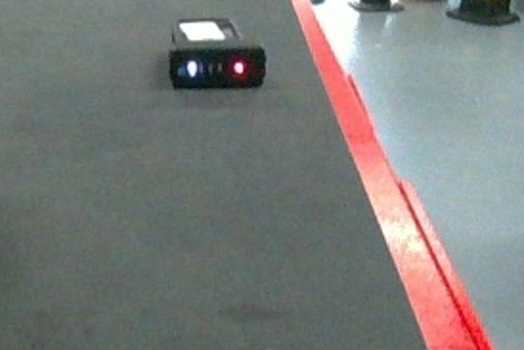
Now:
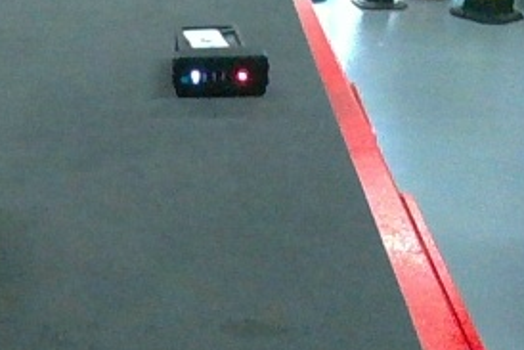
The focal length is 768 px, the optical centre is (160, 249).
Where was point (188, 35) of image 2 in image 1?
[185, 27]
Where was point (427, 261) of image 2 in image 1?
[426, 247]
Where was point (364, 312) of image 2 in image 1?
[363, 297]
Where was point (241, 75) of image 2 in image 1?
[238, 67]
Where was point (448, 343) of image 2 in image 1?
[447, 327]
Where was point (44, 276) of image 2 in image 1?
[39, 263]
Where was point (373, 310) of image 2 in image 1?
[372, 295]
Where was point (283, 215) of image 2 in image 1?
[281, 203]
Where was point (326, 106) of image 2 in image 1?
[323, 97]
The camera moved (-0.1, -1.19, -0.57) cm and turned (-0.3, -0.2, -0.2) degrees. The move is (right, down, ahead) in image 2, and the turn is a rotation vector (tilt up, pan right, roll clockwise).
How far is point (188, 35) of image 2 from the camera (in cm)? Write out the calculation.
Match in image 1: (185, 27)
Lens distortion: small
With the camera's turn undone = (185, 27) rotated by (0.3, 0.2, 0.2) degrees = (189, 23)
Shift in y = 23 − 35 = -12 px
Pixels from centre = 23 − 249 = -226 px
Depth = (focal length × move down − pixels from centre × move ahead) ÷ shift = (768 × (-1.19) − (-226) × (-0.57)) ÷ (-12) = (-913.92 − 128.82) ÷ (-12) = -1042.74 ÷ (-12) = 86.9 cm
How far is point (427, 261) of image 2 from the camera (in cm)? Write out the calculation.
Match in image 1: (426, 247)
Lens distortion: small
With the camera's turn undone = (426, 247) rotated by (0.3, 0.2, 0.2) degrees = (429, 244)
Shift in y = 244 − 261 = -17 px
Pixels from centre = 244 − 249 = -5 px
Depth = (focal length × move down − pixels from centre × move ahead) ÷ shift = (768 × (-1.19) − (-5) × (-0.57)) ÷ (-17) = (-913.92 − 2.85) ÷ (-17) = -916.77 ÷ (-17) = 53.9 cm
